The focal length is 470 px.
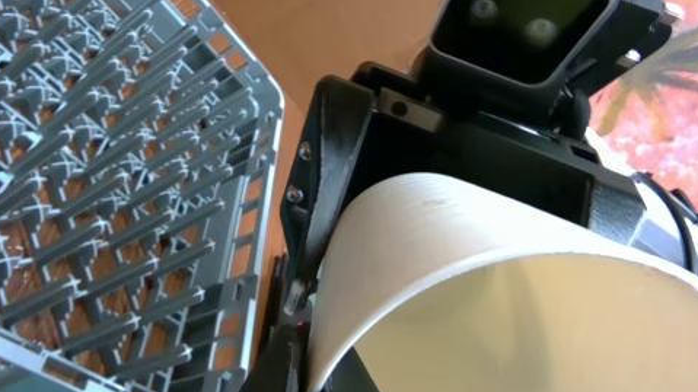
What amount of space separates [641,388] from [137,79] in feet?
1.792

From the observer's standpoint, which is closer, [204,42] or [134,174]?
[134,174]

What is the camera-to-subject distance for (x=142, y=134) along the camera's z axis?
0.477m

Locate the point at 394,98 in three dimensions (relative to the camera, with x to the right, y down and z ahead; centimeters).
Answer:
(1.7, -3.7, 17.9)

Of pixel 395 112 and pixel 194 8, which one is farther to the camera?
pixel 194 8

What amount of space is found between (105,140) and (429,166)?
39.0cm

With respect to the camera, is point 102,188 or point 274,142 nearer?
point 102,188

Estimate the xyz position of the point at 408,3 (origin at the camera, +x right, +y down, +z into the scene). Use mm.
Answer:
(100, -327, 802)

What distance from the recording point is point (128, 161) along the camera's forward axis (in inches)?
18.15

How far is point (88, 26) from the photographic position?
0.484 m

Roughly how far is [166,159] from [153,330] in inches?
7.16

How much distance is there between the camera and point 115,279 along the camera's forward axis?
400 millimetres

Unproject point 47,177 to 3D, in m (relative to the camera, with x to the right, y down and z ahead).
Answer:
(-0.261, -0.016, 0.388)

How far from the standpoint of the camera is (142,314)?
420 mm

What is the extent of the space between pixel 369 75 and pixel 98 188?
32.6 cm

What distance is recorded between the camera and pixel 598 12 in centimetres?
13.8

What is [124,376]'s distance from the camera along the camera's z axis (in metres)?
0.381

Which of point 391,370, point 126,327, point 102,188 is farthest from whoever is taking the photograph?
point 102,188

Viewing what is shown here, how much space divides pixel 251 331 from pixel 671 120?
3.005 feet

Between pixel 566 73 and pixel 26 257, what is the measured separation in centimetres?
38.7

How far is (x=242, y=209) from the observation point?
535mm

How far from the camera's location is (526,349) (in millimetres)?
118

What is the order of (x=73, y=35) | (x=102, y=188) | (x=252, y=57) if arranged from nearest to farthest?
(x=102, y=188)
(x=73, y=35)
(x=252, y=57)
